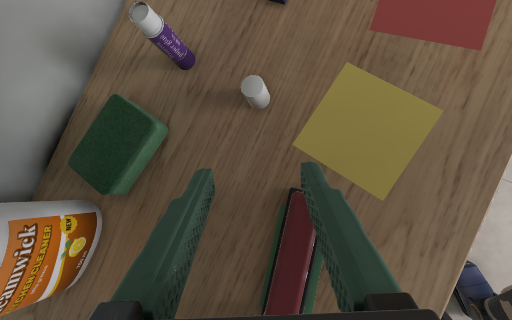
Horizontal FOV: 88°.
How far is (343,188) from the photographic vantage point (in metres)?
0.254

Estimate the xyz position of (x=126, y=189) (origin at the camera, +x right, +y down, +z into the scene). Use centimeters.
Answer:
(-14.4, 3.3, 29.5)

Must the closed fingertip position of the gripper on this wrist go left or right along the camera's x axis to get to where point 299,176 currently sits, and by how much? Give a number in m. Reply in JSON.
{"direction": "right", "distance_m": 0.043}

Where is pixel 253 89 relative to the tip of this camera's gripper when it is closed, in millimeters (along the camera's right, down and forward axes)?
(-3, -77, 80)

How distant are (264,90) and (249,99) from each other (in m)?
0.017

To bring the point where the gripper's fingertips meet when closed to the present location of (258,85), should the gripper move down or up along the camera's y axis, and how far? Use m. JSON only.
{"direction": "up", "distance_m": 0.081}

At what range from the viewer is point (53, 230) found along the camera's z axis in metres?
0.244

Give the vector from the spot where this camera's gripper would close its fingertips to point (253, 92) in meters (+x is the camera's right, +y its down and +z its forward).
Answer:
(-0.003, -0.074, 0.079)

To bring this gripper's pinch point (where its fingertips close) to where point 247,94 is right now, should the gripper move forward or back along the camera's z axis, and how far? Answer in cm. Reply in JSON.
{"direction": "forward", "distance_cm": 8.0}

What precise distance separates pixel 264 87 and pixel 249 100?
0.064 ft

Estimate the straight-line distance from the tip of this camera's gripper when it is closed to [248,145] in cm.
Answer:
11.5

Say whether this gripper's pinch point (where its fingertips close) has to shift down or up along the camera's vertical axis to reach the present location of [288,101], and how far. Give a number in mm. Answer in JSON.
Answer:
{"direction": "up", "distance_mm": 72}

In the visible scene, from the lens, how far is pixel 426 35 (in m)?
0.254

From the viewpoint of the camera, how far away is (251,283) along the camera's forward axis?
10.33 inches

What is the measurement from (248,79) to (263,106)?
36 millimetres

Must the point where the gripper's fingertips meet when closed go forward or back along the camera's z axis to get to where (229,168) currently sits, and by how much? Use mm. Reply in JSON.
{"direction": "forward", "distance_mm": 113}

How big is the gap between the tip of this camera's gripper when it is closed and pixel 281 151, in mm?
108

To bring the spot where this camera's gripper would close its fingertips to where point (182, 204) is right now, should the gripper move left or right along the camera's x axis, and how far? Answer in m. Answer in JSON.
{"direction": "left", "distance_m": 0.035}

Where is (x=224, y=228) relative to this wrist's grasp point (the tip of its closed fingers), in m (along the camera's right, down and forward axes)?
(-0.033, 0.060, 0.107)

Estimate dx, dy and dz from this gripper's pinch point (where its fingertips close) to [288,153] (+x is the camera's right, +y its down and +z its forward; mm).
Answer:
(32, -18, 101)
